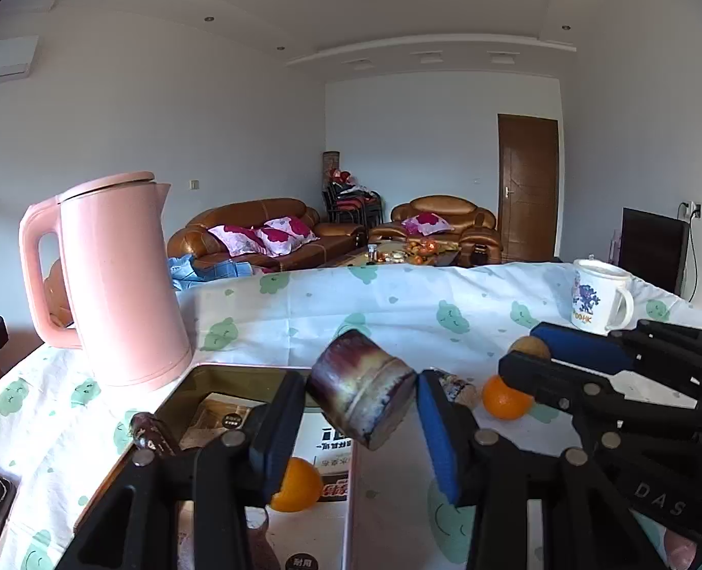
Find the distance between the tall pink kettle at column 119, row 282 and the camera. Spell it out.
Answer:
ten inches
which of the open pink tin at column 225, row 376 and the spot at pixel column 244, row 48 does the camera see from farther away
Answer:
the spot at pixel column 244, row 48
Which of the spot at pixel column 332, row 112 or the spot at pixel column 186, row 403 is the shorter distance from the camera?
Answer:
the spot at pixel column 186, row 403
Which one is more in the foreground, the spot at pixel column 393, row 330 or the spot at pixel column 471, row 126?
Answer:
the spot at pixel column 393, row 330
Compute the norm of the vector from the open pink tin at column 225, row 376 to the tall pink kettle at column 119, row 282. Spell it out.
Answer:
six inches
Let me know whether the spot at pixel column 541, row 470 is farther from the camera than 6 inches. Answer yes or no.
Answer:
no
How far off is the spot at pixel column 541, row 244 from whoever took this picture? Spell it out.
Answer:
one hundred forty-eight inches
